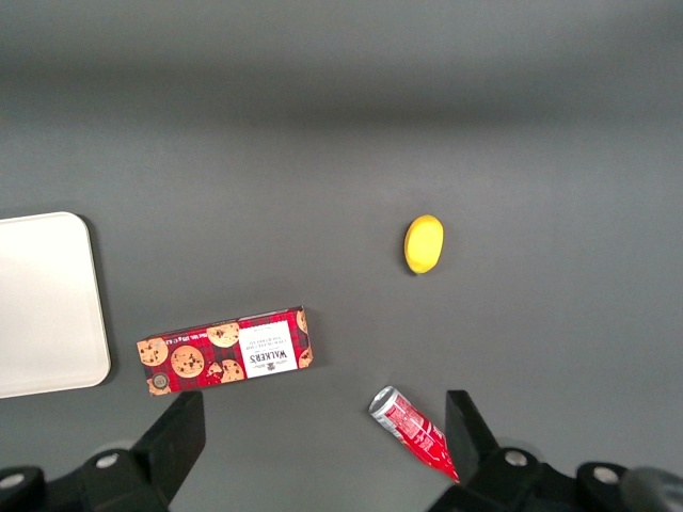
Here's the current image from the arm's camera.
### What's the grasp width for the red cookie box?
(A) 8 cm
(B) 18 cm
A

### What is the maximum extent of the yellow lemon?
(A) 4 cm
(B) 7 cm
B

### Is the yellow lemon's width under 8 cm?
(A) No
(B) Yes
B

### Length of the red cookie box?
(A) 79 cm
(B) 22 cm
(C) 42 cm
B

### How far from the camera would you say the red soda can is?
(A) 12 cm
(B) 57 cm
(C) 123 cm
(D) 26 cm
B

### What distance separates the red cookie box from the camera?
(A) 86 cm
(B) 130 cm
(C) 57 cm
C

